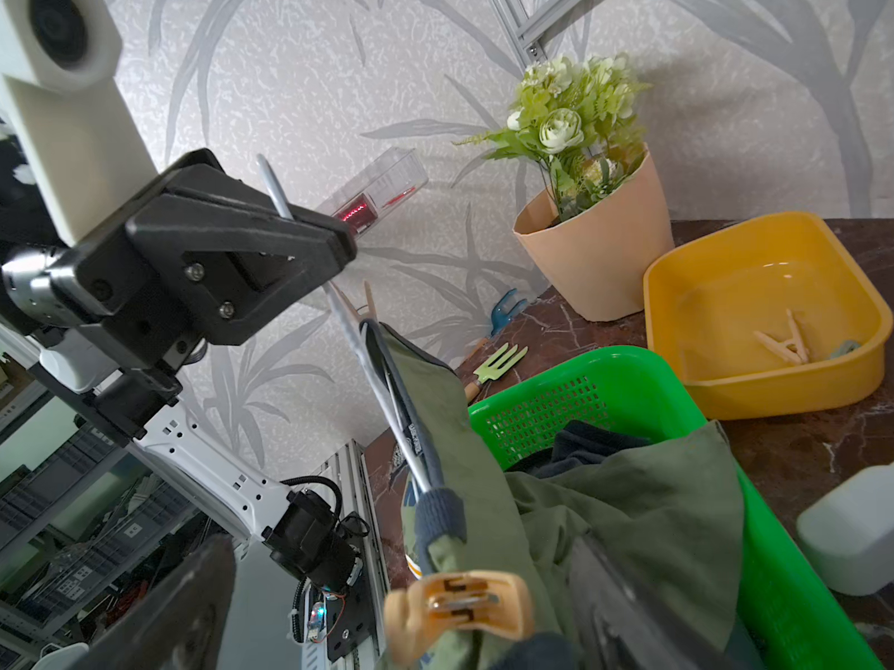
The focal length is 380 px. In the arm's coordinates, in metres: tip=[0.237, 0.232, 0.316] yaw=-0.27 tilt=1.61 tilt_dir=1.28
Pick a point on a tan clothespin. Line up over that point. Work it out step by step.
Tan clothespin: at (479, 598)
Going straight down, the gripper lands at: (447, 600)
Error right in the image: about 0.007 m
Error up in the image: about 0.000 m
Image right, in the arm's axes = (cos(yaw), sin(yaw)) = (cos(-0.27), sin(-0.27)) = (0.964, -0.267)
Image up, in the arm's axes = (-sin(yaw), cos(yaw)) = (0.267, 0.964)
Move = error right * image right + error up * image up = 0.007 * (0.964, -0.267) + 0.000 * (0.267, 0.964) = (0.007, -0.002) m
New position = tip + move = (0.237, 0.232) + (0.007, -0.002) = (0.244, 0.230) m
Distance to move = sqrt(0.007^2 + (-0.002)^2) = 0.007 m
Lined up before moving (within 0.02 m)? 0.007 < 0.02, so yes
